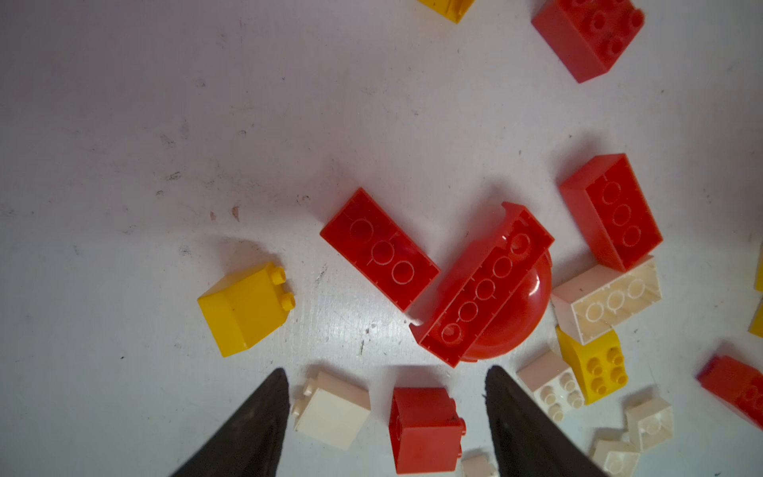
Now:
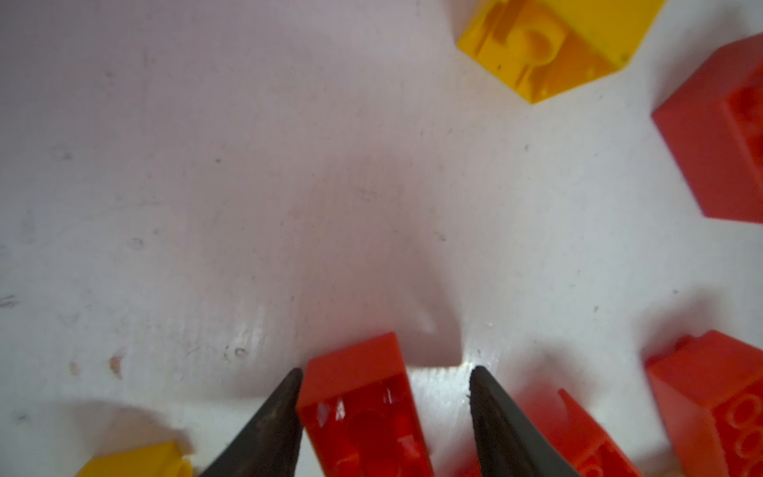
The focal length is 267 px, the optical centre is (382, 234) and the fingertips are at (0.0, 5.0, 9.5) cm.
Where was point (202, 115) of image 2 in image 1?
[273, 53]
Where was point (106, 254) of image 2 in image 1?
[226, 141]
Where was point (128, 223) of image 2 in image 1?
[237, 121]
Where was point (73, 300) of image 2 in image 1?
[210, 172]
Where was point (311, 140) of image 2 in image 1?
[333, 60]
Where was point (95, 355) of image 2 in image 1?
[224, 207]
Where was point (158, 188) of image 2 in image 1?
[252, 99]
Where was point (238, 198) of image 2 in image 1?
[296, 100]
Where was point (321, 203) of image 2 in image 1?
[342, 98]
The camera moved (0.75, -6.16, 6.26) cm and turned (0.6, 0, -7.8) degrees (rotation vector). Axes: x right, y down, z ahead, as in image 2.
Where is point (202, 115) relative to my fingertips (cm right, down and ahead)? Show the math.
In image 1: (273, 53)
Lens distortion: small
Without the rotation = (273, 53) rotated by (-0.6, 0, 7.8) degrees = (299, 44)
Disparity in x = 299 - 202 = 97 px
Pixels from centre = 299 - 382 = -83 px
Depth = (focal length * move right - pixels from centre * move ahead) / disparity = (267 * 0.75 - (-83) * 6.26) / 97 = (200.25 - (-519.58)) / 97 = 719.83 / 97 = 7.4 cm
Right of the camera ~ -5.0 cm
Down from the camera ~ -3.1 cm
Offset = (right, down, depth) - fingertips = (-5.0, -3.1, 7.4) - (0.0, 5.0, 9.5) = (-5.0, -8.1, -2.1) cm
Between the fingers? no
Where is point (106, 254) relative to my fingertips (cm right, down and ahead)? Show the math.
In image 1: (226, 141)
Lens distortion: small
Without the rotation = (226, 141) rotated by (-0.6, 0, 7.8) degrees = (240, 124)
Disparity in x = 240 - 106 = 134 px
Pixels from centre = 240 - 382 = -142 px
Depth = (focal length * move right - pixels from centre * move ahead) / disparity = (267 * 0.75 - (-142) * 6.26) / 134 = (200.25 - (-888.92)) / 134 = 1089.17 / 134 = 8.1 cm
Right of the camera = (x - centre x) * depth / focal length = (106 - 382) * 8.1 / 267 = -8.4 cm
Down from the camera = (y - centre y) * depth / focal length = (254 - 234) * 8.1 / 267 = 0.6 cm
Offset = (right, down, depth) - fingertips = (-8.4, 0.6, 8.1) - (0.0, 5.0, 9.5) = (-8.4, -4.4, -1.4) cm
Between the fingers? no
